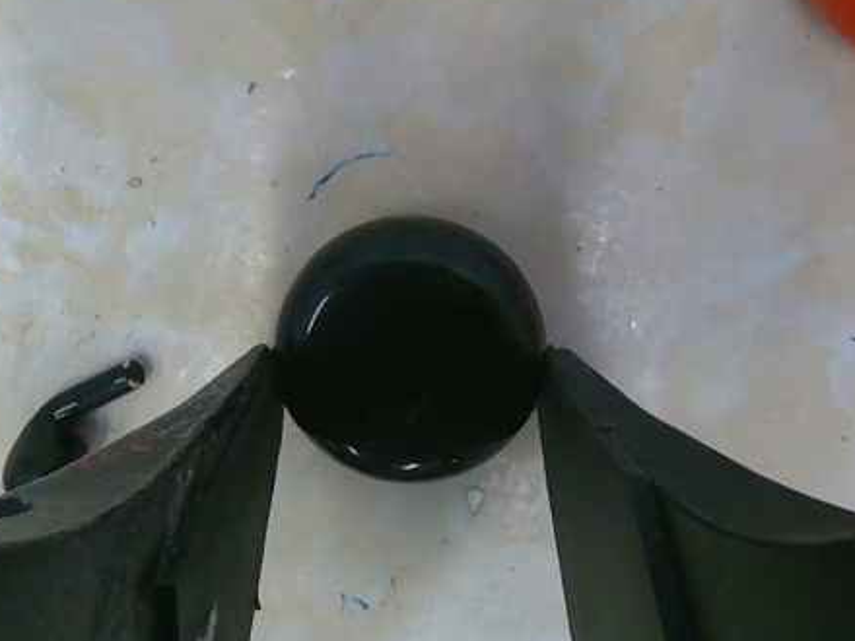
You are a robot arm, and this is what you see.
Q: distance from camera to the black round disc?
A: That's 13.5 centimeters.
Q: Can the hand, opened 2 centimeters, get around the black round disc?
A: No
